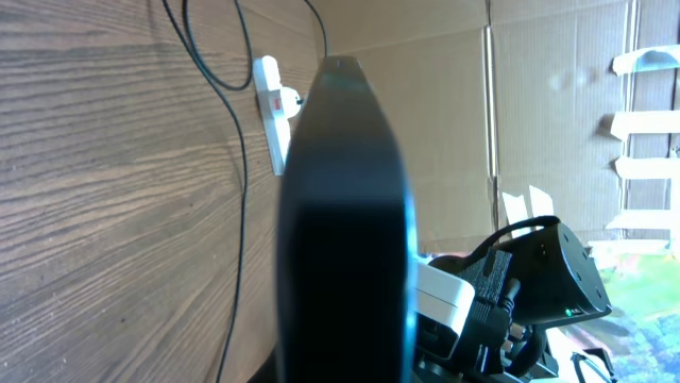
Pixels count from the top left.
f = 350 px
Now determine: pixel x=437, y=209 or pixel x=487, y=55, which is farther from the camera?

pixel x=437, y=209

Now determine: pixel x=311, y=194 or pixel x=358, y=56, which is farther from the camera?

pixel x=358, y=56

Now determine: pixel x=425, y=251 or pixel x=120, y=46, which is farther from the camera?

pixel x=425, y=251

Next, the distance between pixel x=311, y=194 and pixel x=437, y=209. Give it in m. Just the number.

1.00

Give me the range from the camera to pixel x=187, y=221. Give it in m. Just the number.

0.40

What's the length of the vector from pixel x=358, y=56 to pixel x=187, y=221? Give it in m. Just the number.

0.70

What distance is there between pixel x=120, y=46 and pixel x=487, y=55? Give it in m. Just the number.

0.82

